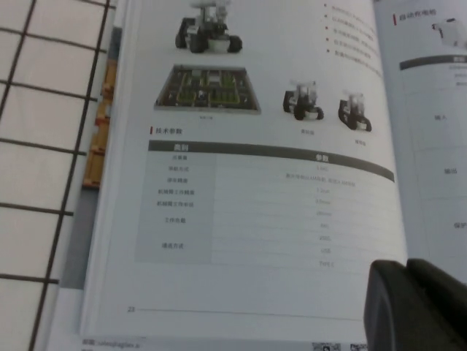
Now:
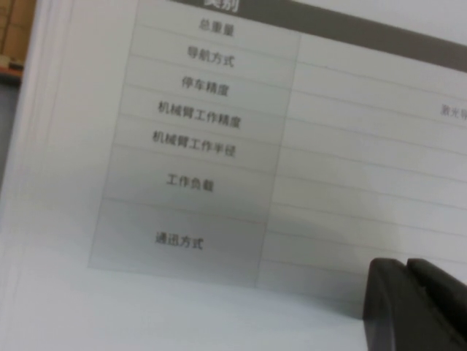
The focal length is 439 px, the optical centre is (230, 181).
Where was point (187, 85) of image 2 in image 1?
[169, 181]
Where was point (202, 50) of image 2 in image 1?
[174, 167]
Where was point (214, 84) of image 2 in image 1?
[180, 179]
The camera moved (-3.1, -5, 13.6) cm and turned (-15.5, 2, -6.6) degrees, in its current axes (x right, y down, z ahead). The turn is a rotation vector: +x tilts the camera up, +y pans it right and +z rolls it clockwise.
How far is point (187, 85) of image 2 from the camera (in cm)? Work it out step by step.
In image 1: (169, 181)
Lens distortion: small
Corrected for the turn = (169, 181) rotated by (15.5, -2, 6.6) degrees = (158, 51)
Disparity in y = 51 - 85 = -34 px
Pixels from centre = 51 - 181 = -130 px
Depth = (focal length × move down - pixels from centre × move ahead) / disparity = (439 × (-5) - (-130) × 13.6) / (-34) = (-2195 - (-1768)) / (-34) = -427 / (-34) = 12.6 cm
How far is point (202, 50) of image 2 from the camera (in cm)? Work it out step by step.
In image 1: (174, 167)
Lens distortion: small
Corrected for the turn = (174, 167) rotated by (15.5, -2, 6.6) degrees = (164, 36)
Disparity in x = 164 - 202 = -38 px
Pixels from centre = 164 - 230 = -66 px
Depth = (focal length × move right - pixels from centre × move ahead) / disparity = (439 × (-3.1) - (-66) × 13.6) / (-38) = (-1360.9 - (-897.6)) / (-38) = -463.3 / (-38) = 12.2 cm
